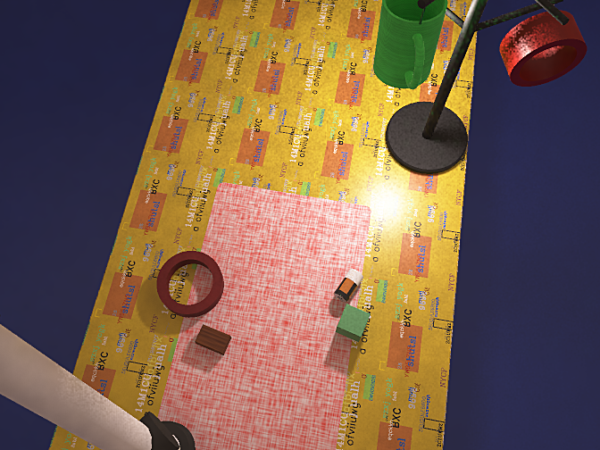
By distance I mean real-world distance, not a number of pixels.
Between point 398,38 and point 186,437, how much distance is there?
0.61 metres

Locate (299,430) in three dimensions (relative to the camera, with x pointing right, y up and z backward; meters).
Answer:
(-0.001, -0.307, -0.863)

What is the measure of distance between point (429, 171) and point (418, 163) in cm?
2.3

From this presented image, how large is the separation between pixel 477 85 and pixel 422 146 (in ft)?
3.77

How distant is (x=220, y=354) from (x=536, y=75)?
24.81 inches

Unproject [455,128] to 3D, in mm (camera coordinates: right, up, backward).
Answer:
(278, 173, -1042)

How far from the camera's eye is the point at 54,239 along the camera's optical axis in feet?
5.99

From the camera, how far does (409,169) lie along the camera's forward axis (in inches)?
40.21

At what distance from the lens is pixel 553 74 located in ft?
2.74

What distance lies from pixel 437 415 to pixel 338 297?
0.751 feet

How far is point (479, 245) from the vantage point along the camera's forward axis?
1.82 meters

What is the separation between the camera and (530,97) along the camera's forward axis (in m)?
2.02

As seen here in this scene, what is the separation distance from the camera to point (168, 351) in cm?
90.7

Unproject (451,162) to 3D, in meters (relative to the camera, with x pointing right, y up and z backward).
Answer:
(0.264, 0.108, -1.015)

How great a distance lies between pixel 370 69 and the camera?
1107mm

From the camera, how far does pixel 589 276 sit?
178.3 cm

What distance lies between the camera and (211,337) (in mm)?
894

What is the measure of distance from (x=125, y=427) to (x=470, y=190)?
1498mm
